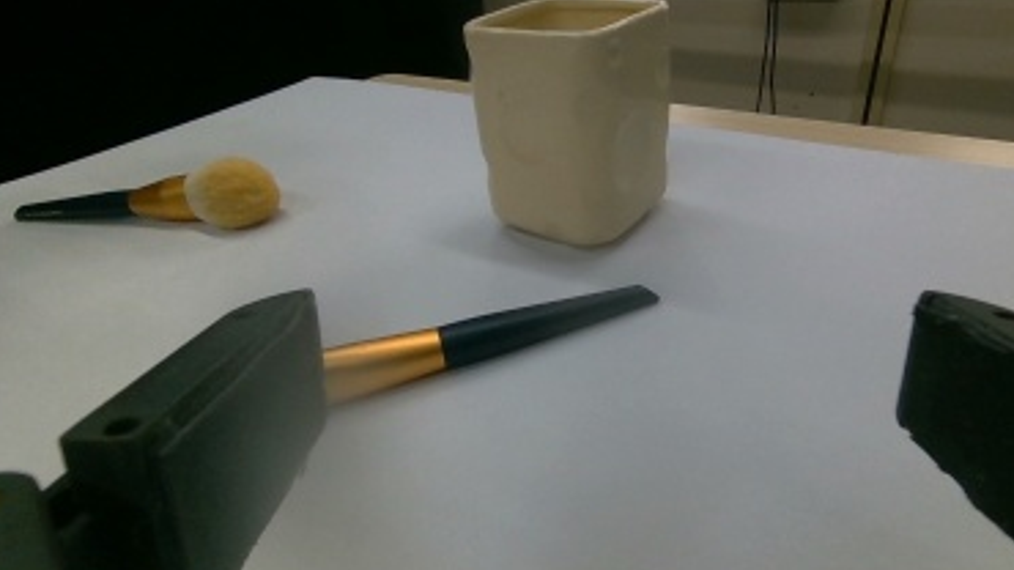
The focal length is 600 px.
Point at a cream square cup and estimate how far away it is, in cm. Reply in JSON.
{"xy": [571, 53], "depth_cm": 24.9}
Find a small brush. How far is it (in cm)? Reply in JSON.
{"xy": [228, 195], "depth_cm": 35.1}
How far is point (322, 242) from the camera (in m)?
0.343
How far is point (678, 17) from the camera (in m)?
1.468
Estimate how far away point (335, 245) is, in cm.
33.8
